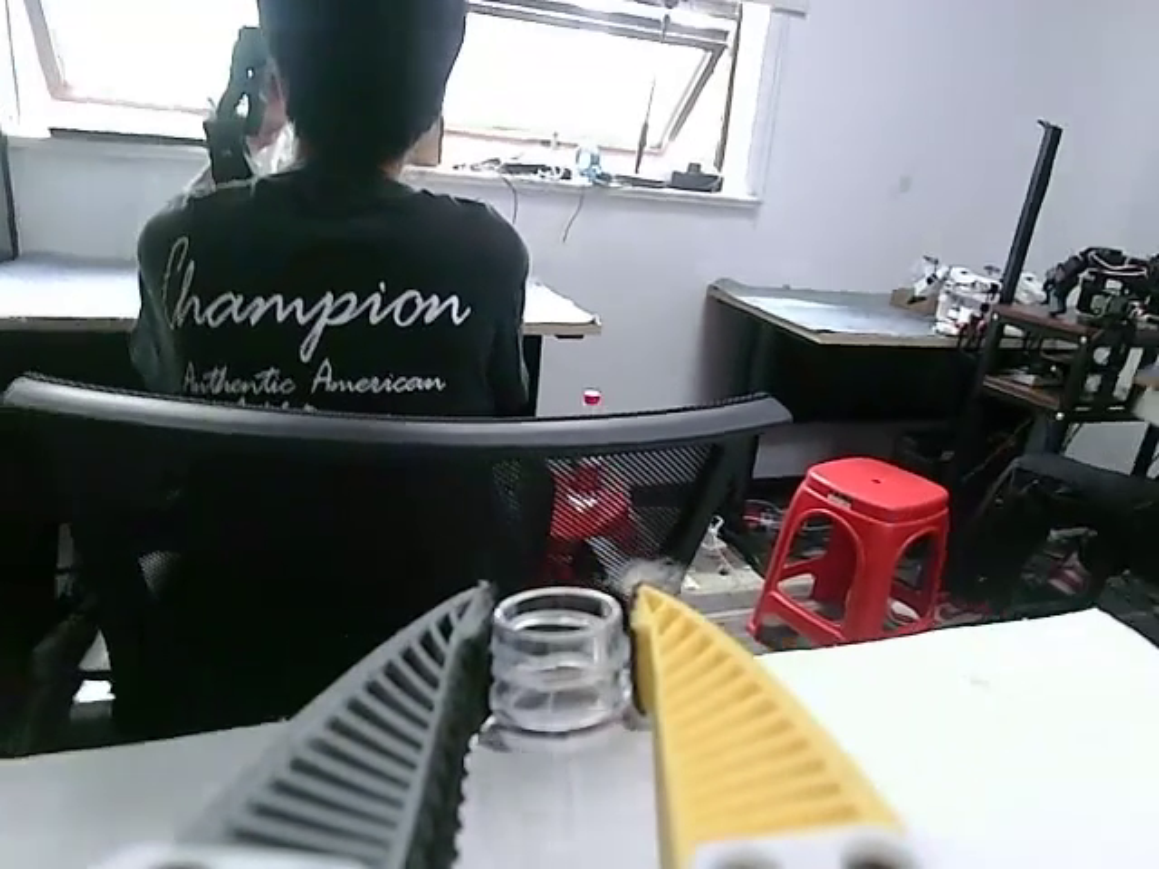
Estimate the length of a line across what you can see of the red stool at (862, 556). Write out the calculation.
Actual span ~ 36.4 cm
Edge pixels: (777, 541), (939, 570)
Span in the image = sqrt((939 - 777)**2 + (570 - 541)**2) = 165 px
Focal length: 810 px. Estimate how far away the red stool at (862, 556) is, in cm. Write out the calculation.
Distance = focal length * actual span / span in the image = 810 * 36.4 / 165 = 178.7 cm
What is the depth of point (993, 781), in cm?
49.3
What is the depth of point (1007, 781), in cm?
49.4
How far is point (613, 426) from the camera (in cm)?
49.5
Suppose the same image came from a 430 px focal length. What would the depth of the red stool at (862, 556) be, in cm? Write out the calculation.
Distance = focal length * actual span / span in the image = 430 * 36.4 / 165 = 94.9 cm
